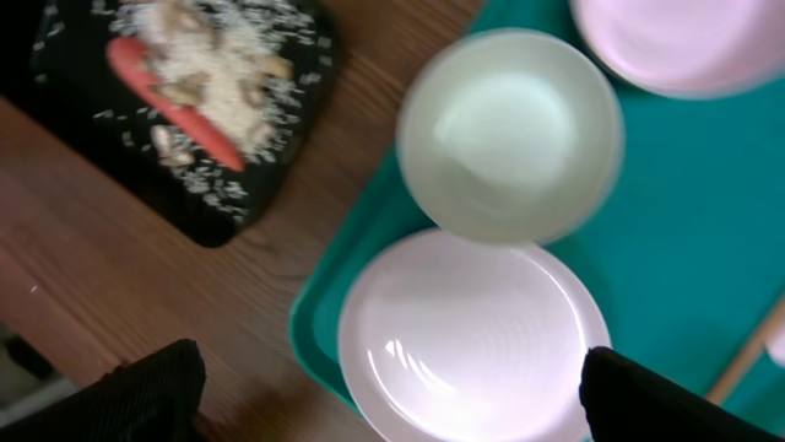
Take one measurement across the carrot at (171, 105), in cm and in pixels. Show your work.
True span ~ 12.5 cm
Opposite edges: (113, 40), (226, 166)
Span in the image = sqrt((226 - 113)**2 + (166 - 40)**2) = 169 px
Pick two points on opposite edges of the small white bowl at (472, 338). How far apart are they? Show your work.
True span ~ 18.3 cm
Opposite edges: (337, 335), (607, 335)
Span in the image = 607 - 337 = 270 px
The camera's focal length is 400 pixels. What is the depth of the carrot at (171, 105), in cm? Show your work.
Distance from the camera = focal length * true span / span in the image = 400 * 12.5 / 169 = 29.6 cm
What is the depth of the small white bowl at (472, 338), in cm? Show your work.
Distance from the camera = focal length * true span / span in the image = 400 * 18.3 / 270 = 27.1 cm
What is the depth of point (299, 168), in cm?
30.6
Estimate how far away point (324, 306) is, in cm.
31.6
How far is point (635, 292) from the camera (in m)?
0.26
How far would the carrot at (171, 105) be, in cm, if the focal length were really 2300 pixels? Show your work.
Distance from the camera = focal length * true span / span in the image = 2300 * 12.5 / 169 = 170.1 cm
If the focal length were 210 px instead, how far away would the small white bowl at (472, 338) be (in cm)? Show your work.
Distance from the camera = focal length * true span / span in the image = 210 * 18.3 / 270 = 14.2 cm
